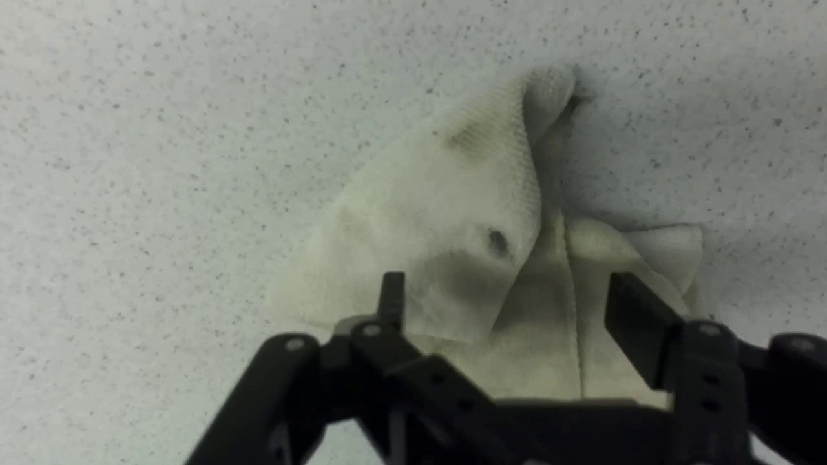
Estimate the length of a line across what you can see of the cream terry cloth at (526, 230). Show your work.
Real span ~ 16.4 cm
Endpoints: (364, 168), (696, 296)
Apparent span = sqrt((696 - 364)**2 + (296 - 168)**2) = 356 px
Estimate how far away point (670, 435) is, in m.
0.078
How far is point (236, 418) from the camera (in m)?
0.090
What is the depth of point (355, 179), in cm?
19.9
